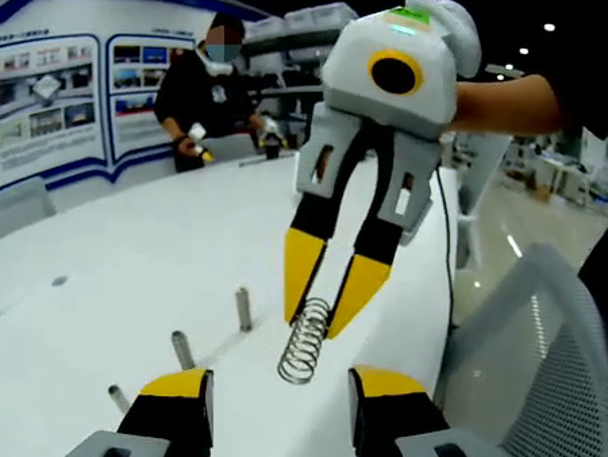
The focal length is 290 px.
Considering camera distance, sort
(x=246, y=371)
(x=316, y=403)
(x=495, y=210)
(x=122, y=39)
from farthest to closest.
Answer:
(x=495, y=210) → (x=122, y=39) → (x=246, y=371) → (x=316, y=403)

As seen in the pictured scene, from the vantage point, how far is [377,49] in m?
0.111

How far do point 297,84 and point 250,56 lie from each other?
3.507ft

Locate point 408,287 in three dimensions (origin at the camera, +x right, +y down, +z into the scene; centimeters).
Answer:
(16.4, 9.0, 41.9)

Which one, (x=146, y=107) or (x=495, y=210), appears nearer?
(x=146, y=107)

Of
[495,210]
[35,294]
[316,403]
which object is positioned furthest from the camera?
[495,210]

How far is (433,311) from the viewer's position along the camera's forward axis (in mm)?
360

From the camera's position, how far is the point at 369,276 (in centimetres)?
13.9

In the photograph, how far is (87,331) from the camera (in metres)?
0.287

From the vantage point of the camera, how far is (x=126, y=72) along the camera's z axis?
1.754 meters

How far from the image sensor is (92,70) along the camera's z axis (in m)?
1.490

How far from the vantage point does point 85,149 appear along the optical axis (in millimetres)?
1647

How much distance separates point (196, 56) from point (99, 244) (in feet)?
3.582

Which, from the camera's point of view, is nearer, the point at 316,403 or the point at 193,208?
the point at 316,403

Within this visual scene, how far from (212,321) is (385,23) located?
1.170ft

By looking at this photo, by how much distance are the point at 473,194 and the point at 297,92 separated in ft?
5.891

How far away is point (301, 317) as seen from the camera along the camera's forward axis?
14.9 centimetres

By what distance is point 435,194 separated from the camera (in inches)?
36.83

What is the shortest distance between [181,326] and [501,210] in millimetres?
3803

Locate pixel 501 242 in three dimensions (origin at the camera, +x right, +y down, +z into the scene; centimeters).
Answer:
(188.6, 11.9, 224.3)

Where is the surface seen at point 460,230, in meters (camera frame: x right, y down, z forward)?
(0.552, 0.004, 0.905)

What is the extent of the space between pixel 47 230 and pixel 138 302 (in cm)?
60.1

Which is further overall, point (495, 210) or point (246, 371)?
point (495, 210)
